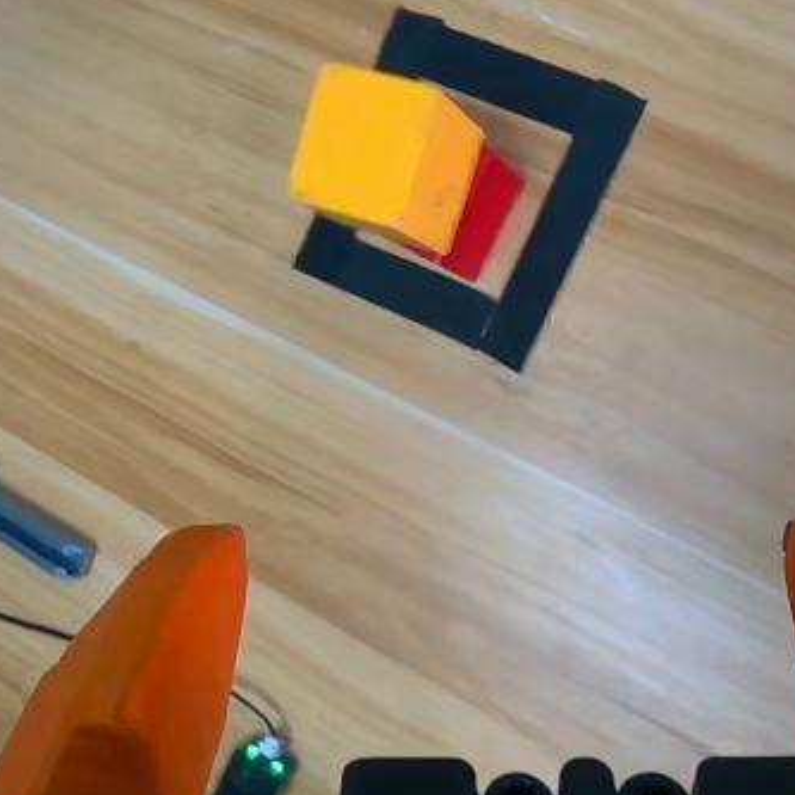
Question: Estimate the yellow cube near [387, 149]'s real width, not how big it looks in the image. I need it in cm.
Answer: 5.3 centimeters.

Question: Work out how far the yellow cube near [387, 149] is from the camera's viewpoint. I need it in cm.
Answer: 26.4 centimeters.

